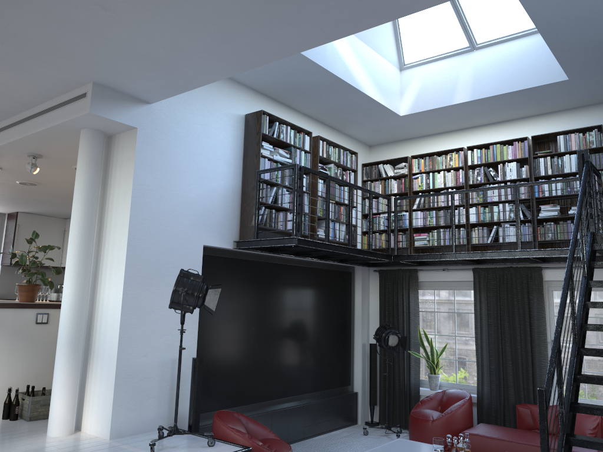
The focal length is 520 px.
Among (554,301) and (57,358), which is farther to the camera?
(554,301)

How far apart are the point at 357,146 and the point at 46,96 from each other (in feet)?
16.1

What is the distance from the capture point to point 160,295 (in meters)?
5.37

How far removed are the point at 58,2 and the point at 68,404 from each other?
3577 mm

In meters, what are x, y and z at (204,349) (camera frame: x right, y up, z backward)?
(-1.10, -1.63, -5.90)

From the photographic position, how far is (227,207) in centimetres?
624

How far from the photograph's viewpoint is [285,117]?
7286 mm

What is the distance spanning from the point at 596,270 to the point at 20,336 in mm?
6968

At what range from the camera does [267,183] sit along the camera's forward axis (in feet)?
21.5

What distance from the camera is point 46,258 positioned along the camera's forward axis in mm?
6442

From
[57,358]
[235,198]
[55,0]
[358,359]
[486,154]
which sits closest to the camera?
[55,0]

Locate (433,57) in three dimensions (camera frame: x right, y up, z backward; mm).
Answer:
(1868, 2088, -7373)

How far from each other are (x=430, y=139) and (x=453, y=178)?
3.05 ft

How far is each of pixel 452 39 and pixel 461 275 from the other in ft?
11.1

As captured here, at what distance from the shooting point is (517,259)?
7208 mm

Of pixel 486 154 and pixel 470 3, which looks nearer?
pixel 470 3

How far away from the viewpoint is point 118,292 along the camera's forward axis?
508 cm

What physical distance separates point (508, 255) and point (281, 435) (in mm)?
3663

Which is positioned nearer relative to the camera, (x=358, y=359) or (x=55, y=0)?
(x=55, y=0)

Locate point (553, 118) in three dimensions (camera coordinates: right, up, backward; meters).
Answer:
(3.51, 1.21, -7.27)

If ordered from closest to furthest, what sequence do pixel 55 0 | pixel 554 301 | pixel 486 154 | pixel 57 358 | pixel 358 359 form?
pixel 55 0, pixel 57 358, pixel 554 301, pixel 486 154, pixel 358 359

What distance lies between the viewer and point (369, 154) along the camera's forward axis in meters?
9.03

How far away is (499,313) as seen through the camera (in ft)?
23.5
